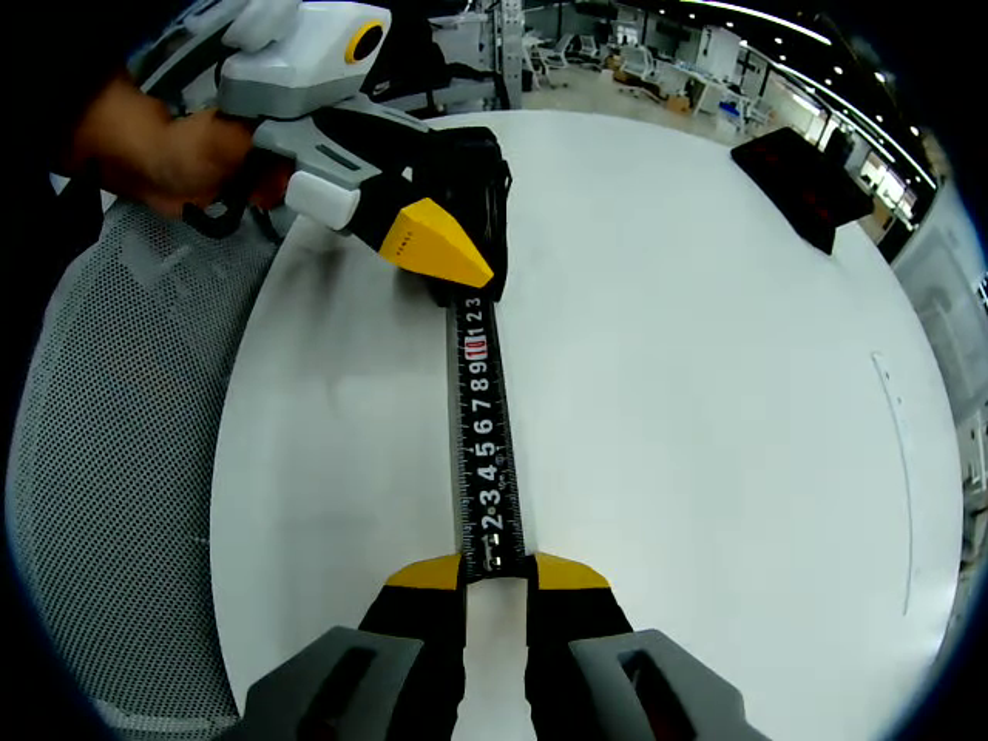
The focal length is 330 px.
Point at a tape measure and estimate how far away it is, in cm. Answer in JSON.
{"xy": [491, 539], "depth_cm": 10.7}
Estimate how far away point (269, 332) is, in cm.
18.8
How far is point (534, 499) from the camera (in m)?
0.14
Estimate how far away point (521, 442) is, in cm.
15.2
